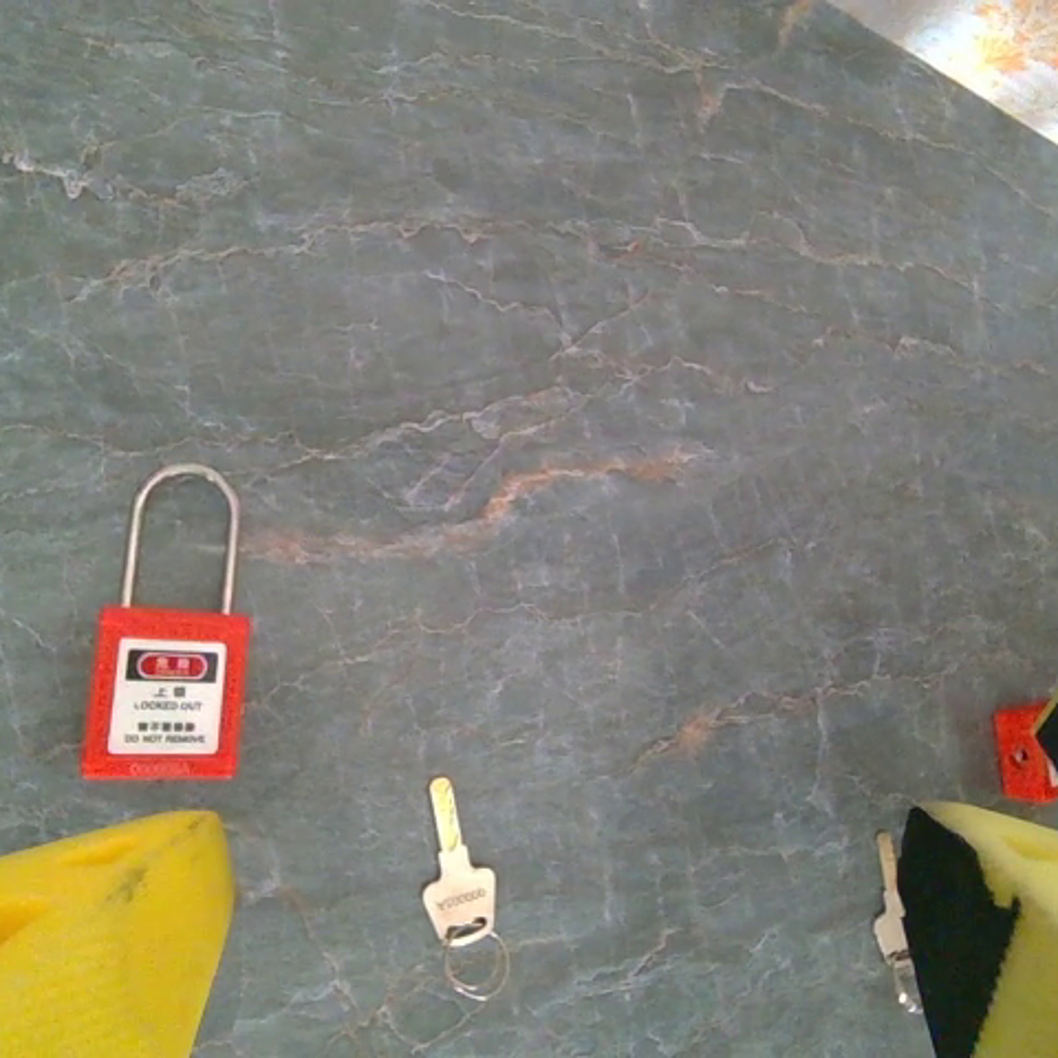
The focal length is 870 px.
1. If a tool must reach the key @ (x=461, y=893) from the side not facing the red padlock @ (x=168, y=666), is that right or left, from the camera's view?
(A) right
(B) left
(A) right
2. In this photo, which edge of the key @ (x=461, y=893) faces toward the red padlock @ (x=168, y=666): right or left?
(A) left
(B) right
(A) left
